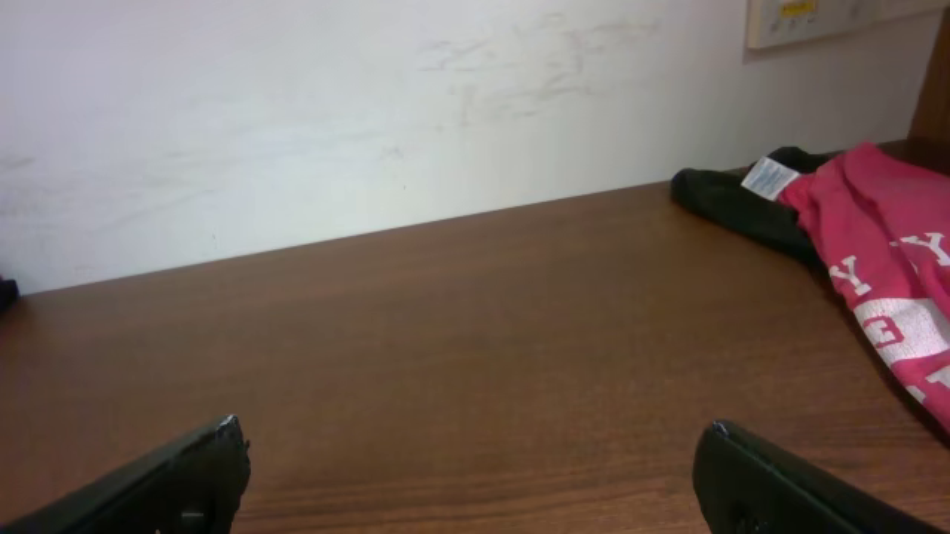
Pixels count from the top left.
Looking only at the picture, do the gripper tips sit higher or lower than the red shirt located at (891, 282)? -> The gripper tips are lower in the picture.
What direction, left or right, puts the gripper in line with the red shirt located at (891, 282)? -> Right, that's it.
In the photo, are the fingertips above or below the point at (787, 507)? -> In the photo, the fingertips are above the point at (787, 507).
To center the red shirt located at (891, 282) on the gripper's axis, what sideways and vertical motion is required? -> Shift 292mm right and 78mm down.
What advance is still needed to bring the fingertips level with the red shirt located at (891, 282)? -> Looks like 228mm.
